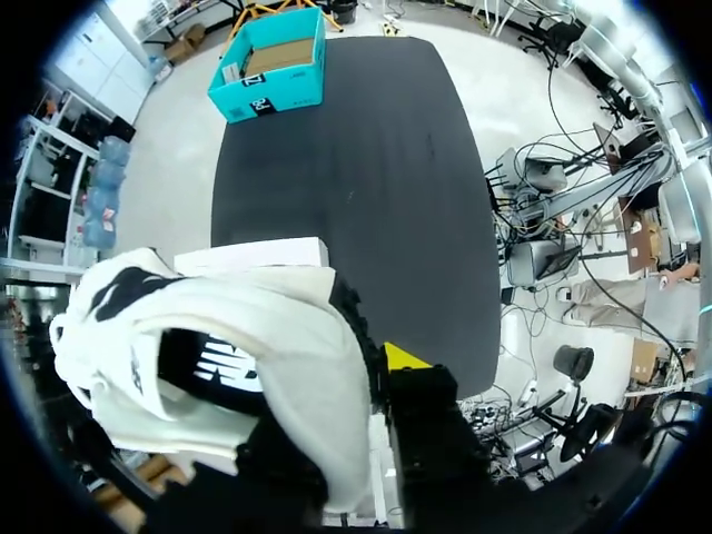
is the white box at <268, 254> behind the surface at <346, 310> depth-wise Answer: Yes
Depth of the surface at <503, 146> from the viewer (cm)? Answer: Roughly 132.4cm from the viewpoint.
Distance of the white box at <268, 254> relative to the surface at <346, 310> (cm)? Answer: It's about 28.4cm.
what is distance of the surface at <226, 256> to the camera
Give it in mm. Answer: Approximately 360mm.
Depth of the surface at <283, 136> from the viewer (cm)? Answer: It's roughly 52.3cm from the lens.
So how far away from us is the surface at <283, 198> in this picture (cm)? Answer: Maybe 51.2cm.
